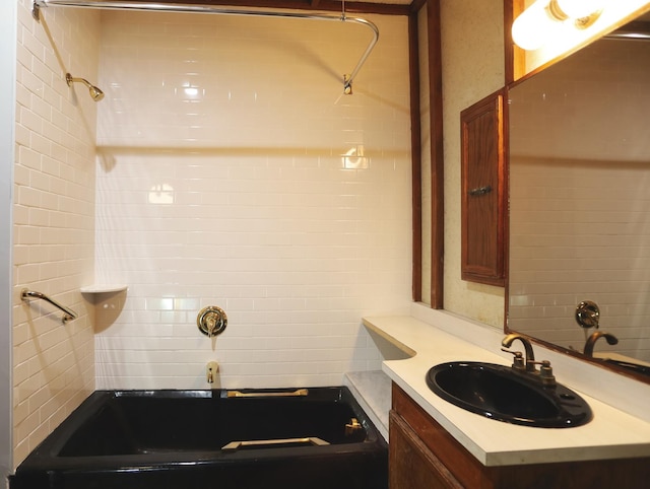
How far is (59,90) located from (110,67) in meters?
0.51

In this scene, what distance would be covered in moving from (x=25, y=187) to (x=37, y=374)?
80 centimetres

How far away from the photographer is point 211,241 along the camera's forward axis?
7.33ft

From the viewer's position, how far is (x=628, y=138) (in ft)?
3.29

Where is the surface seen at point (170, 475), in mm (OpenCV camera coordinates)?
(-620, 925, 1488)

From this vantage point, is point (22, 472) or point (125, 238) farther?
point (125, 238)

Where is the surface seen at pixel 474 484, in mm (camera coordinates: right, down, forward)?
(357, 573, 887)

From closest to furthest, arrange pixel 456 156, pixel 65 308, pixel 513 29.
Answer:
pixel 513 29 < pixel 65 308 < pixel 456 156

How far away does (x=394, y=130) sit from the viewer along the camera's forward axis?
2375 millimetres

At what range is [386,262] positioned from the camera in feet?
7.79

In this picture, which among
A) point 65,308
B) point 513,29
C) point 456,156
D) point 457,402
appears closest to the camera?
point 457,402

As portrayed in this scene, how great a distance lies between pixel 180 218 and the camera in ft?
7.27

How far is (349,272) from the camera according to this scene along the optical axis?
2340 mm

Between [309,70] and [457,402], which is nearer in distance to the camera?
[457,402]

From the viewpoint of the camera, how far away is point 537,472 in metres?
0.84

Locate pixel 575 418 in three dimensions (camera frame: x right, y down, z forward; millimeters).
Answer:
(618, 430, 917)

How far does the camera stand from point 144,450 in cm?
210

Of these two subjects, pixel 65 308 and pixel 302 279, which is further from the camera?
pixel 302 279

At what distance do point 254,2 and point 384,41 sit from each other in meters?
0.84

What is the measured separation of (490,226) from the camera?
5.35ft

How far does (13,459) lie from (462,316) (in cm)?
203

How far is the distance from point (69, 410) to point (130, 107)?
1.69 metres

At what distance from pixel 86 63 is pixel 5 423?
180cm
